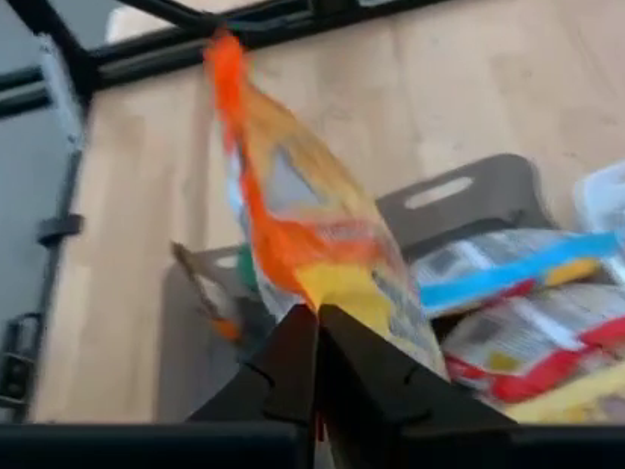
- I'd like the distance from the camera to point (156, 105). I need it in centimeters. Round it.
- 65 centimeters
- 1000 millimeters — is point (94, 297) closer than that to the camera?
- Yes
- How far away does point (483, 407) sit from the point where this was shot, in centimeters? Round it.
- 6 centimeters
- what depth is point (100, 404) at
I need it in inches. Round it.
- 18 inches
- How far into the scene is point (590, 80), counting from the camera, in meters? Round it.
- 0.52 meters
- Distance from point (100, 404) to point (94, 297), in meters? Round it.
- 0.12 meters
